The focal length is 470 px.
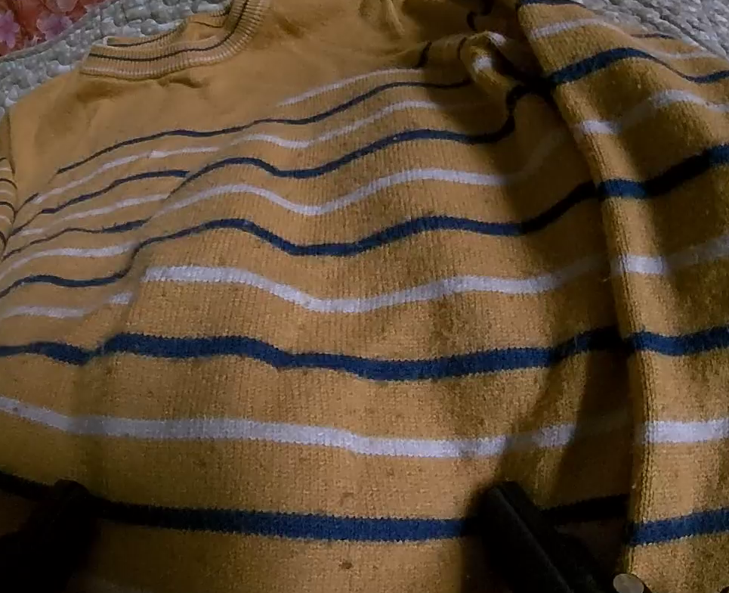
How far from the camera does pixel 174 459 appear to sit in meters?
0.09

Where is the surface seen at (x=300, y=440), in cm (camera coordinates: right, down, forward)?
(-1.4, 3.1, 9.6)

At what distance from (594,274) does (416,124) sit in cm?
8.4

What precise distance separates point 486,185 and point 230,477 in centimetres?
11.3

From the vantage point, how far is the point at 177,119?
0.783 ft

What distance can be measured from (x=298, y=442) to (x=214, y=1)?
13.30 inches

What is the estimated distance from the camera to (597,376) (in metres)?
0.10

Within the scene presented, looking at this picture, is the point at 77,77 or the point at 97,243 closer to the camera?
the point at 97,243

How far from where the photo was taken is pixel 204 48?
0.869 feet

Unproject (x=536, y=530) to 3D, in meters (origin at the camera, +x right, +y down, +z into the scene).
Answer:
(0.036, 0.045, 0.080)

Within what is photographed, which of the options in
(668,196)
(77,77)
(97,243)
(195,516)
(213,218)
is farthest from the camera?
(77,77)

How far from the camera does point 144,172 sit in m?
0.20

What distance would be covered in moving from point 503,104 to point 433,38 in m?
0.13

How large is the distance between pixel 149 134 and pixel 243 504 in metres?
0.22

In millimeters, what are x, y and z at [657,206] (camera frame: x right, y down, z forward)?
(79, -25, 104)

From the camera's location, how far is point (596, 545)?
0.266 ft

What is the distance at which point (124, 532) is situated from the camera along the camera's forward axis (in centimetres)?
8.0

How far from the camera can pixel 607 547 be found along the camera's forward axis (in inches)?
3.13

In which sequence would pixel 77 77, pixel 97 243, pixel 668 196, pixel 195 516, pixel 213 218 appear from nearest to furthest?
pixel 195 516, pixel 668 196, pixel 213 218, pixel 97 243, pixel 77 77

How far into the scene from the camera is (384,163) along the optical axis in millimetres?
151

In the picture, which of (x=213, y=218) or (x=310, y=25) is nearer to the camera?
(x=213, y=218)

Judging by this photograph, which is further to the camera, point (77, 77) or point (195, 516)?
point (77, 77)

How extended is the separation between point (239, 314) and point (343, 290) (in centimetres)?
3.0
